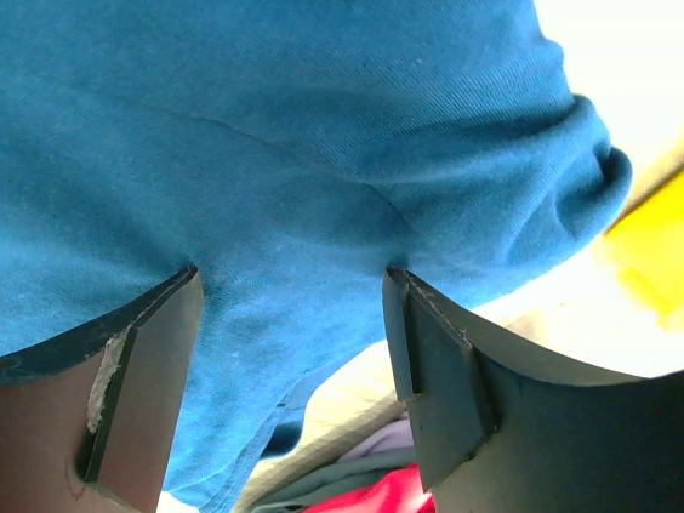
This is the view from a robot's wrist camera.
the cloth located at (289, 113) depth (cm) = 12.1
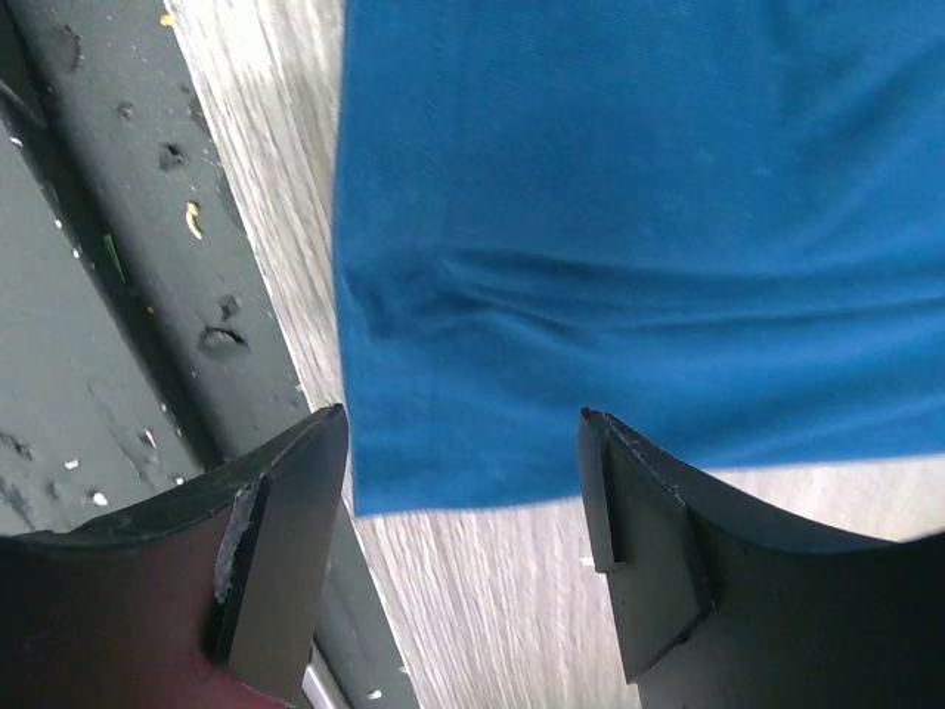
the fabric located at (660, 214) depth (cm) = 15.1
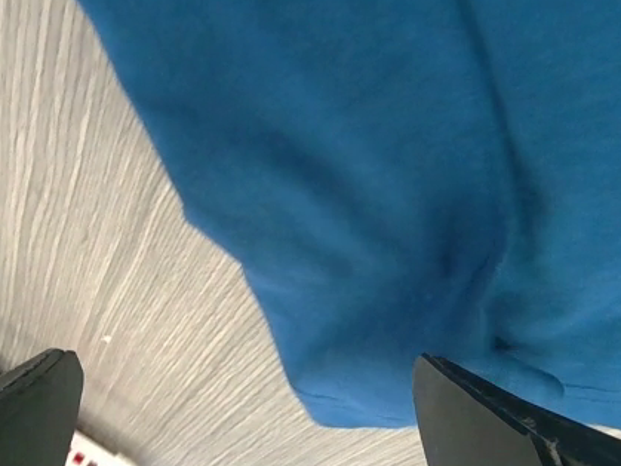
the cloth located at (451, 141) depth (cm) = 15.5
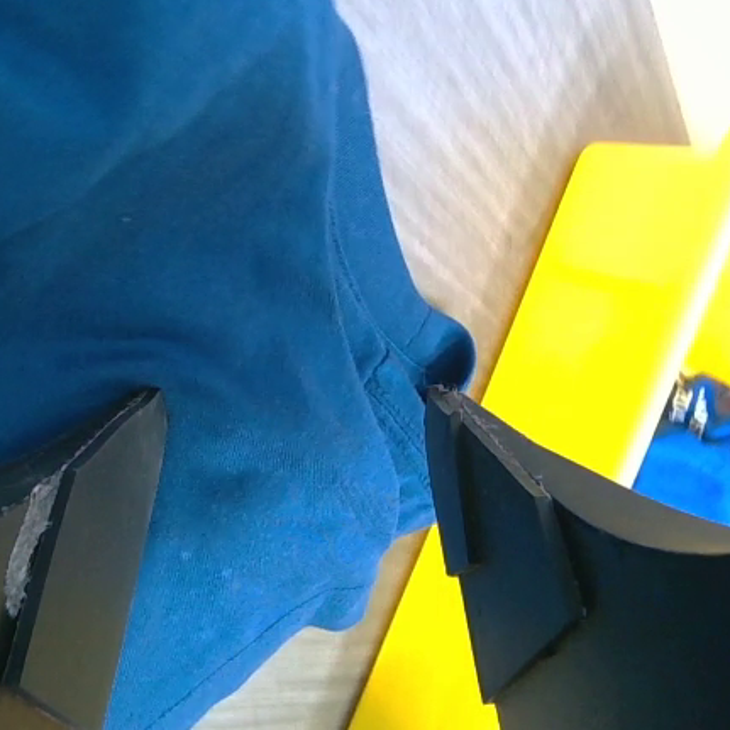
the cloth located at (70, 175) depth (cm) = 11.6
